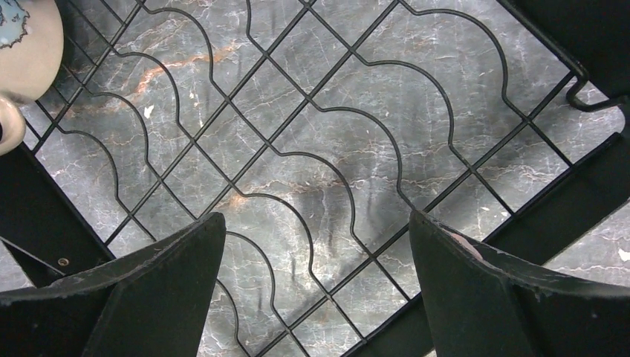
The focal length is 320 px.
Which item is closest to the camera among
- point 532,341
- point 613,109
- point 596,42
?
point 532,341

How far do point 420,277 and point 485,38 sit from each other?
5.53 inches

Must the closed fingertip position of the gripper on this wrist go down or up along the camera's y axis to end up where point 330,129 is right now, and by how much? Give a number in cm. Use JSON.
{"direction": "up", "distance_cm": 5.1}

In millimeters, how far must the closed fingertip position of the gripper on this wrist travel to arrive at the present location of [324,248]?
69

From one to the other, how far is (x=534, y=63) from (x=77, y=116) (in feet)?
1.053

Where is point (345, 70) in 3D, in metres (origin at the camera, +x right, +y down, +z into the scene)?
(0.016, -0.069, 0.202)

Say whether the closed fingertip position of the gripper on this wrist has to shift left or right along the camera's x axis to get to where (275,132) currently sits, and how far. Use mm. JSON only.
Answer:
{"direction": "left", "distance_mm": 28}

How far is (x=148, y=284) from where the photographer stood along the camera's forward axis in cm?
8.3

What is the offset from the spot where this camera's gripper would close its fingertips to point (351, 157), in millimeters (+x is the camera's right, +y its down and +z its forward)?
(22, -33, 55)

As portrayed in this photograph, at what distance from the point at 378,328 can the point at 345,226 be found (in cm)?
6.9

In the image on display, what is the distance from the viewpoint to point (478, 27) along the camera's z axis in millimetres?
182

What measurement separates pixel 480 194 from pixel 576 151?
5.5 centimetres

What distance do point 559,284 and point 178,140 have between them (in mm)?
232

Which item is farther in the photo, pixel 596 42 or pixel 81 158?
pixel 81 158

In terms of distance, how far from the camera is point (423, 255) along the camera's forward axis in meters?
0.128

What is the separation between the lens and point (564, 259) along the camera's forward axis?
0.589 ft

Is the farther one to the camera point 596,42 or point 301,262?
point 301,262

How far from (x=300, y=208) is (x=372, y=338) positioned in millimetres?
96

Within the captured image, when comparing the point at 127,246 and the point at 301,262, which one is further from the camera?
the point at 127,246

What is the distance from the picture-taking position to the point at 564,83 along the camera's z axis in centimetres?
17.4

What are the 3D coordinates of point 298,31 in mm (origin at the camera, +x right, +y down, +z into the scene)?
(-14, -95, 207)

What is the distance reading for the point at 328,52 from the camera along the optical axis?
20.3 centimetres

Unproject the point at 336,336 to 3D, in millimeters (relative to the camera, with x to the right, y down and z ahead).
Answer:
(11, 105, 214)

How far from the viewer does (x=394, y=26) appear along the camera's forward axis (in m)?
0.193

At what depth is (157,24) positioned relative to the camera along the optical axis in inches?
9.08

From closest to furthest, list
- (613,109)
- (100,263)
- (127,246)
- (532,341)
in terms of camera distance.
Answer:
(532,341)
(613,109)
(100,263)
(127,246)

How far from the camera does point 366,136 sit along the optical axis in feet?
0.660
